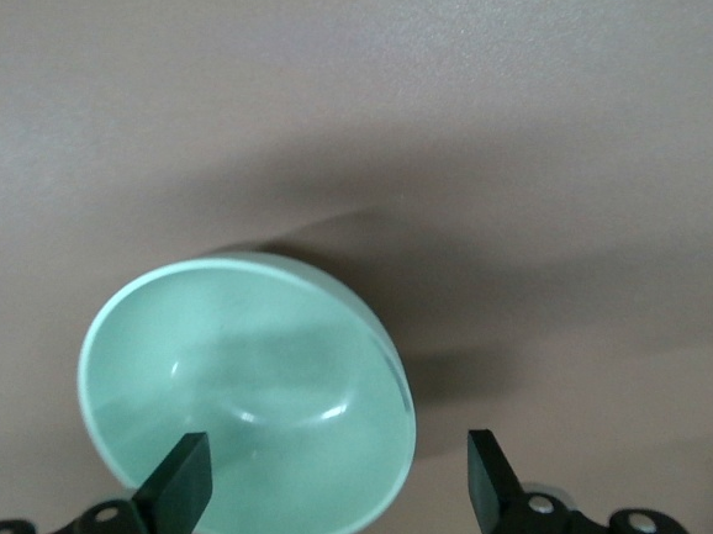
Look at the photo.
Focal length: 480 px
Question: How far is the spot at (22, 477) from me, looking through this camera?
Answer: Approx. 29.3 cm.

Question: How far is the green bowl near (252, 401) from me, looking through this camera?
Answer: Approx. 24.3 cm.

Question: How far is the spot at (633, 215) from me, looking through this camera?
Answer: Approx. 18.8 cm.

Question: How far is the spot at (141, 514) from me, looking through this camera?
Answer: Approx. 11.4 cm.

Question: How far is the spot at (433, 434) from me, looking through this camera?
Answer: Approx. 23.9 cm.

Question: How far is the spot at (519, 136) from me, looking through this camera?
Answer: Approx. 18.4 cm.

